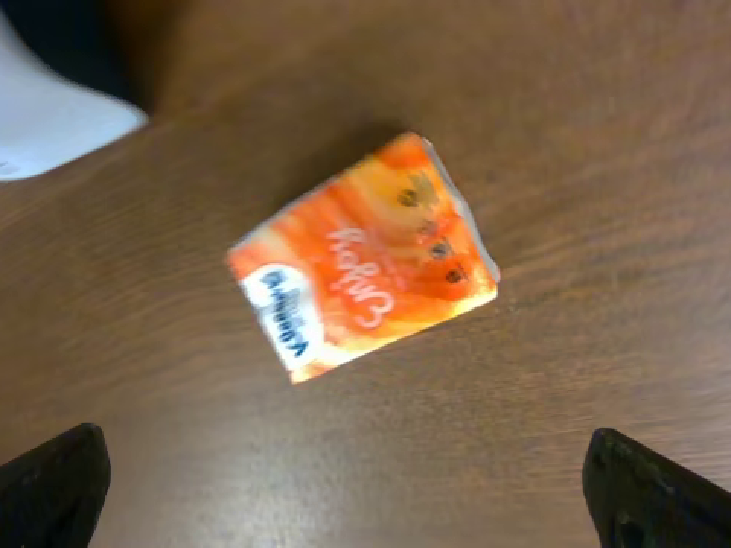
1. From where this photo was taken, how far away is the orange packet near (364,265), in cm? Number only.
14.9
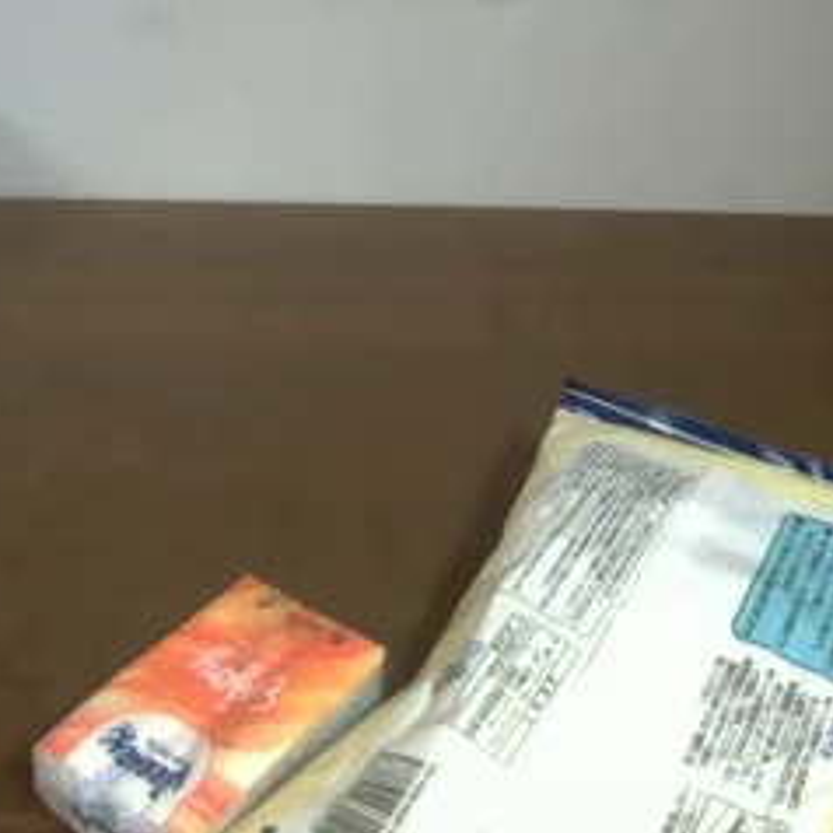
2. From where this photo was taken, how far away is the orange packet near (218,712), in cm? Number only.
27.8
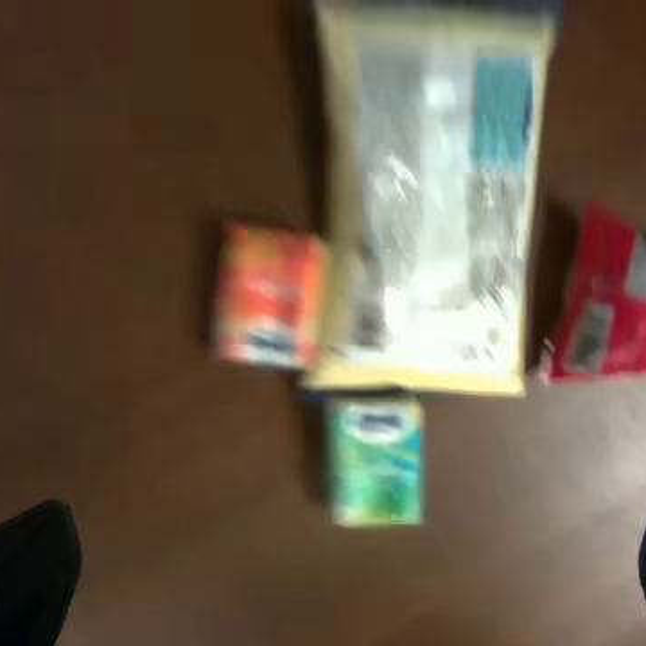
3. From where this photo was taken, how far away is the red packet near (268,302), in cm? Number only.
33.1
